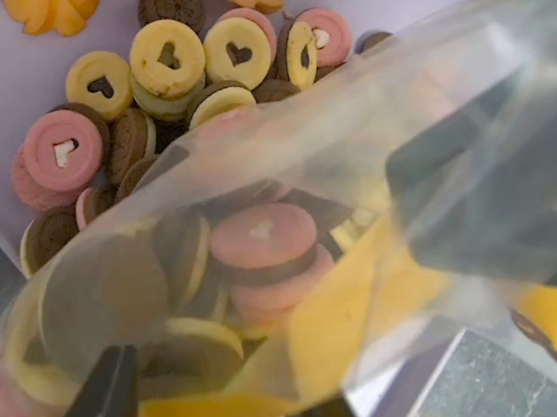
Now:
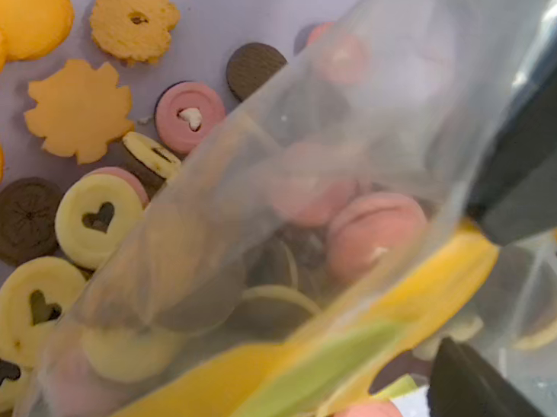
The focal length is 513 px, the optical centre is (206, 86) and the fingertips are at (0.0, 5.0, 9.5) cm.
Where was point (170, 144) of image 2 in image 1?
[297, 40]
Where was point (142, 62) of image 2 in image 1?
out of view
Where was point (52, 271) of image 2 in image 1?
[188, 36]
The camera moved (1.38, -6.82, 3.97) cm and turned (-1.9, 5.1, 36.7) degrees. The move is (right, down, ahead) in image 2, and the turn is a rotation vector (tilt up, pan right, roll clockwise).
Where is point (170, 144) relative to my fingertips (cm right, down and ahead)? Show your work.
Match in image 1: (297, 40)
Lens distortion: small
Corrected for the turn = (297, 40) rotated by (1.9, -5.1, -36.7) degrees = (203, -7)
Parallax in y = -7 - 144 = -151 px
Pixels from centre = -7 - 86 = -93 px
Depth = (focal length * move down - pixels from centre * move ahead) / parallax = (513 * (-6.82) - (-93) * 3.97) / (-151) = (-3498.66 - (-369.21)) / (-151) = -3129.45 / (-151) = 20.7 cm
Right of the camera = (x - centre x) * depth / focal length = (170 - 206) * 20.7 / 513 = -1.5 cm
Down from the camera = (y - centre y) * depth / focal length = (144 - 86) * 20.7 / 513 = 2.3 cm
Offset = (right, down, depth) - fingertips = (-1.5, 2.3, 20.7) - (0.0, 5.0, 9.5) = (-1.5, -2.7, 11.2) cm
Between the fingers? no
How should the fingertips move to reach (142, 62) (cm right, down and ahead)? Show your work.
Match in image 1: out of view, so can't triangulate
Depth by eye: about 23.4 cm
Right of the camera = (x - centre x) * depth / focal length = (142 - 206) * 23.4 / 513 = -2.9 cm
Down from the camera = (y - centre y) * depth / focal length = (62 - 86) * 23.4 / 513 = -1.1 cm
Offset = (right, down, depth) - fingertips = (-2.9, -1.1, 23.4) - (0.0, 5.0, 9.5) = (-2.9, -6.1, 13.9) cm
Between the fingers? no
